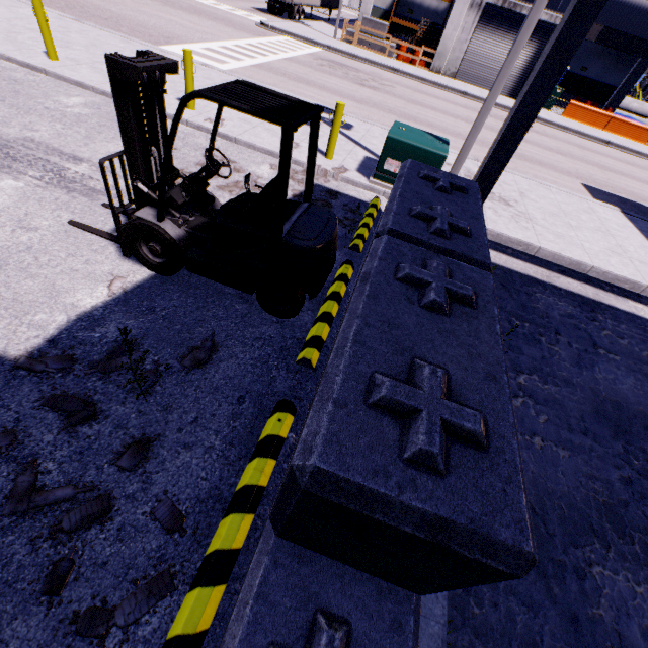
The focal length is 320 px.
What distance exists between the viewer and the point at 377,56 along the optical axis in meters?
24.3

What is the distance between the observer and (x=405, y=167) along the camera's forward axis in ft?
12.2

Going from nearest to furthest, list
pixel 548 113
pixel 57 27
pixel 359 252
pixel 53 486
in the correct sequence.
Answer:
pixel 53 486 → pixel 359 252 → pixel 57 27 → pixel 548 113

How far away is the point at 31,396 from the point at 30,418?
23 centimetres

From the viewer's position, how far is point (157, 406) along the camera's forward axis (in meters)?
3.12

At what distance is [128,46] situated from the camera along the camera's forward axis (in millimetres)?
10898

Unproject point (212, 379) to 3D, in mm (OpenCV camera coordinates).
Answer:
(-1188, 586, 3439)

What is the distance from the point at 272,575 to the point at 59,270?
421 centimetres

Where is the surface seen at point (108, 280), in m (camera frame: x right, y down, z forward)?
(-2.68, -0.54, 4.03)

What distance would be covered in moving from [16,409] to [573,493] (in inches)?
249

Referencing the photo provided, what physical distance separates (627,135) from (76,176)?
35.0 m

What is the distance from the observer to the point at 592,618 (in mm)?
3439

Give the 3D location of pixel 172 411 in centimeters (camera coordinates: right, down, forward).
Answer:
(-146, 84, 312)

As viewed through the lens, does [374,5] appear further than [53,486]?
Yes

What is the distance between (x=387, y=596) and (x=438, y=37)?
1359 inches

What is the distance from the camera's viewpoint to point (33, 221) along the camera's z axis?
4.45 meters

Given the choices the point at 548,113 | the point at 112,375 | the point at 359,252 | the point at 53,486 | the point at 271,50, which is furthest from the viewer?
the point at 548,113

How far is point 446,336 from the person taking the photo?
1.86 metres

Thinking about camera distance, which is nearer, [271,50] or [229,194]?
[229,194]

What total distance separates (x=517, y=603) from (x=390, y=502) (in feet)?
11.9

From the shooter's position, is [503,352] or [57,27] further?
[57,27]

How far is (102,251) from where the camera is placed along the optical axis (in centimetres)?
435

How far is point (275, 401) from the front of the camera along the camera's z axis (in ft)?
11.3
